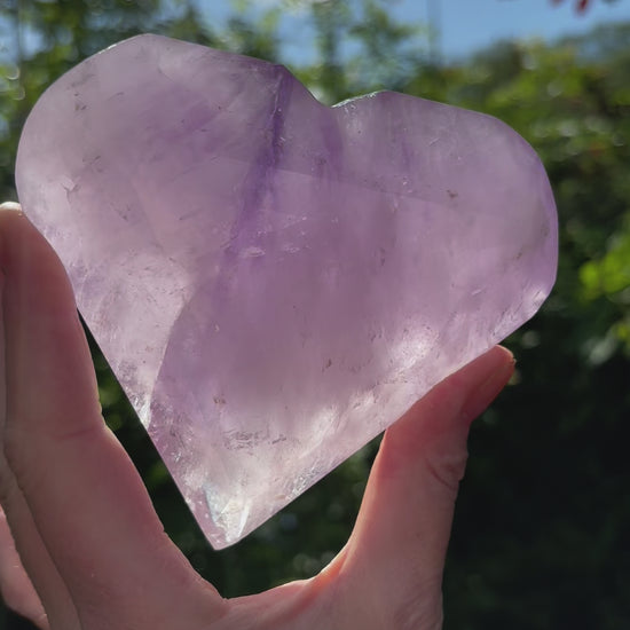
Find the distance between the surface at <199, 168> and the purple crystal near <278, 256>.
2.5 cm
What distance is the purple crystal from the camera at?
25.5 cm
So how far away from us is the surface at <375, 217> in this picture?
25.8 cm
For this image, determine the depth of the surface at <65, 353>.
26.2 cm
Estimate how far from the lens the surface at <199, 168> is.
25.4 cm
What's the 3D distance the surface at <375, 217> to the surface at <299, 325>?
2.8 cm
